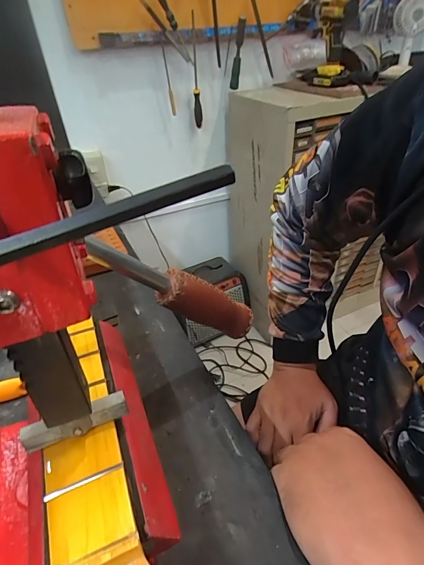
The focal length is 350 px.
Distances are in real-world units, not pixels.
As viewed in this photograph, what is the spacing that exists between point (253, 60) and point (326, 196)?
927 mm

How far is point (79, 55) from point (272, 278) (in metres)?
0.759

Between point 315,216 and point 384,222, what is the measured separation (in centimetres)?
15.2

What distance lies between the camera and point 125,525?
0.180 metres

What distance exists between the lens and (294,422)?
1.495 ft

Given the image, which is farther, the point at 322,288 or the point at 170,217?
the point at 170,217

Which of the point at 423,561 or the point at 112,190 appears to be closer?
the point at 423,561

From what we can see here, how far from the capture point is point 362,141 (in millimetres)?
301

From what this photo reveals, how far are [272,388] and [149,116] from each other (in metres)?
0.946

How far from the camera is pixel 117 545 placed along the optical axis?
173mm

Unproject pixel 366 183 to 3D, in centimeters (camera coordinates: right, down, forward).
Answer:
(13.8, -8.8, 31.1)

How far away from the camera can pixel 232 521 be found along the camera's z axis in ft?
0.840

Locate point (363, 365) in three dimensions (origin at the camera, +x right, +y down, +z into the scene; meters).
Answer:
(0.190, 0.103, 0.435)

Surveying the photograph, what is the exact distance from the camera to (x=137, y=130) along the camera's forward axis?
108.8 cm

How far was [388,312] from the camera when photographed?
33.5 cm

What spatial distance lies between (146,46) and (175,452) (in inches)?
42.45

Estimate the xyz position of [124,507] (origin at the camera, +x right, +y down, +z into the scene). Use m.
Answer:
(-0.047, 0.121, 0.187)

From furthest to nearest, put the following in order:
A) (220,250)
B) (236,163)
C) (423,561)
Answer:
(220,250) > (236,163) > (423,561)

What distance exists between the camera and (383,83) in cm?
100.6

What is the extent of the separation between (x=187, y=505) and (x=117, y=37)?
104.9 centimetres

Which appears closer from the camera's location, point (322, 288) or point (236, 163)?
point (322, 288)

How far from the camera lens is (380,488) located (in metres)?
0.229

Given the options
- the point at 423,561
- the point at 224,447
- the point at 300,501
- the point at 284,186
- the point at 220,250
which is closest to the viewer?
the point at 423,561
